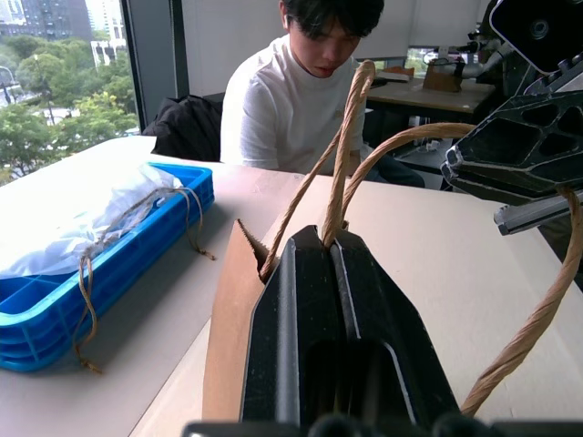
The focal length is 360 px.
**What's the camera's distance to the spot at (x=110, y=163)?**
It's about 44.5 cm away.

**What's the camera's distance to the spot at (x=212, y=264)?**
It's about 43.2 cm away.

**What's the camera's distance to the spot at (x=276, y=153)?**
It's about 90.5 cm away.

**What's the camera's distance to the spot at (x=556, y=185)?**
It's about 9.2 cm away.

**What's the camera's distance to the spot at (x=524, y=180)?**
It's about 9.4 cm away.

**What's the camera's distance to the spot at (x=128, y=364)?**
It's about 30.8 cm away.

